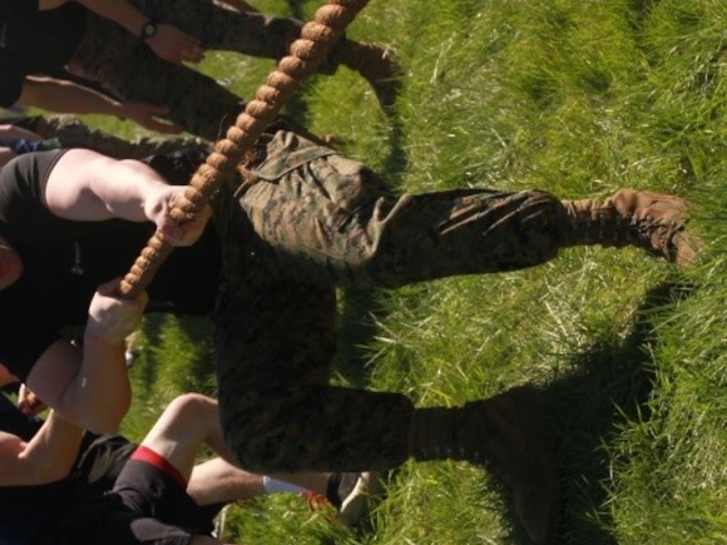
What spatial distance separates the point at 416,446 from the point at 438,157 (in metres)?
1.76

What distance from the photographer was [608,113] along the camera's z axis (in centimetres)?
440

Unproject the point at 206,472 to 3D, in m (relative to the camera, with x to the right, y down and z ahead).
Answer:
(-0.72, 0.92, 5.46)

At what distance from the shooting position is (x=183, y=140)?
7.47m

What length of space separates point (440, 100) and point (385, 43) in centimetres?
88

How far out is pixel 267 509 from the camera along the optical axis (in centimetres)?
577

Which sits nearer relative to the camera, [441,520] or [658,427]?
[658,427]

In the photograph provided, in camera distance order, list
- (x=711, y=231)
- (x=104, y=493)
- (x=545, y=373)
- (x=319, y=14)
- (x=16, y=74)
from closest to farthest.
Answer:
1. (x=319, y=14)
2. (x=711, y=231)
3. (x=545, y=373)
4. (x=104, y=493)
5. (x=16, y=74)

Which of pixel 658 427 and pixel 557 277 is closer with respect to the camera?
pixel 658 427

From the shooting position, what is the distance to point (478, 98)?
17.3 feet

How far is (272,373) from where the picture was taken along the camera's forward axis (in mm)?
3924

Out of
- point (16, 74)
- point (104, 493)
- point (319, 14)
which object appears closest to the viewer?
point (319, 14)

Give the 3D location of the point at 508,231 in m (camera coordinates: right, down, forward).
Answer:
(0.41, -0.12, 3.48)

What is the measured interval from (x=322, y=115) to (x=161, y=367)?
1874 millimetres

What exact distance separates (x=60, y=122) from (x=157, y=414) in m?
1.99

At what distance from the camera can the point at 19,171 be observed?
3.79 meters

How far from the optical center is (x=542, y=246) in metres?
3.51

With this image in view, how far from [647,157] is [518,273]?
0.70 metres

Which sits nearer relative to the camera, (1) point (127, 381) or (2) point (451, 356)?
(1) point (127, 381)

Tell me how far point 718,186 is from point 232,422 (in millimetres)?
1676

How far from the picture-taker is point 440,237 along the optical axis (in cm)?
346

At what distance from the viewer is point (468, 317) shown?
4.72m

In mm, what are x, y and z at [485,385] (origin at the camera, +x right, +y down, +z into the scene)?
(448, 416, 4443)
